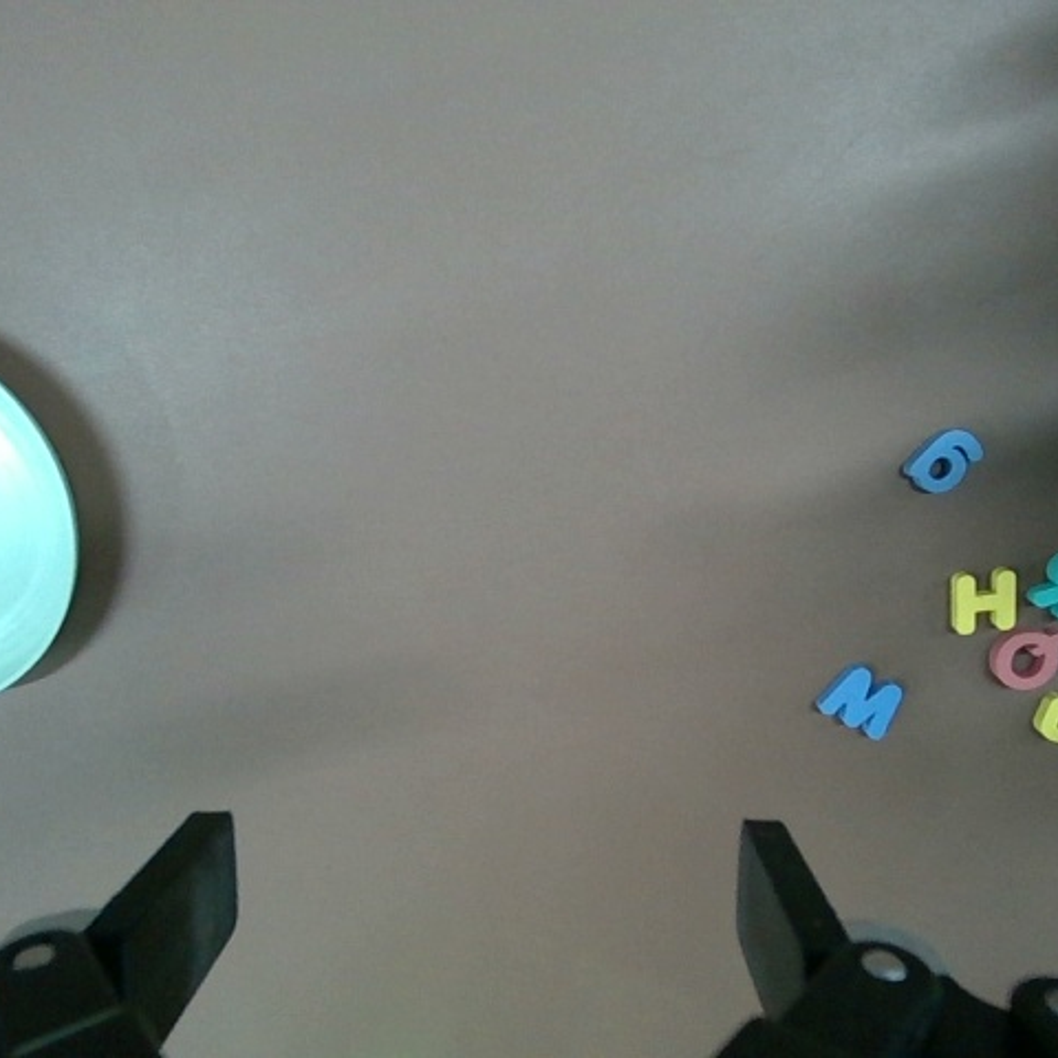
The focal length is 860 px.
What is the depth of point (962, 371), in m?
0.408
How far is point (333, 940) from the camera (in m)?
0.494
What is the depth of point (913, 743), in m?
0.458
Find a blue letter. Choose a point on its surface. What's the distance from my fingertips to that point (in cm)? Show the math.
Where the fingertips would meet: pixel (488, 861), depth ≈ 16.4 cm
Blue letter: pixel (851, 699), depth ≈ 44.5 cm
Forward = object depth − fingertip depth = 44.5 − 16.4 = 28.1 cm
Right of the fingertips ≈ 17.2 cm
Down from the fingertips ≈ 2.2 cm
Distance = √(forward² + right² + down²) = √(28.1² + 17.2² + 2.2²) = 33.0 cm
